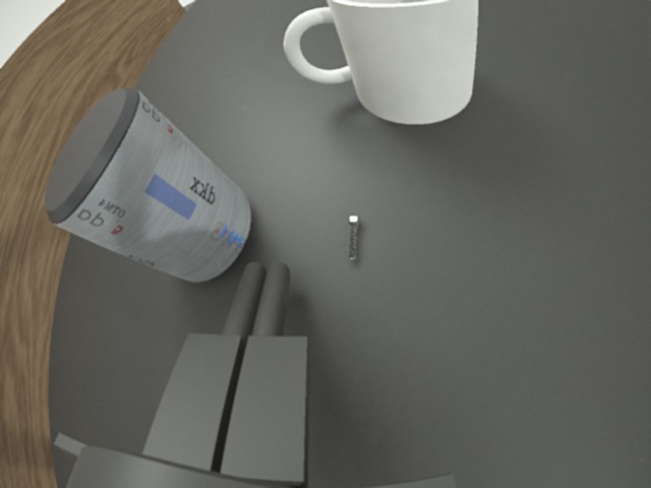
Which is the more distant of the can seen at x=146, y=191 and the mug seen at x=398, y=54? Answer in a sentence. The mug is the more distant one.
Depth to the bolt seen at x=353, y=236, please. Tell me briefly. Roughly 15.8 cm from the viewpoint.
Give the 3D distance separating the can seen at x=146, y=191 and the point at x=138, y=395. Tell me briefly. Around 16.3 cm, point to point.
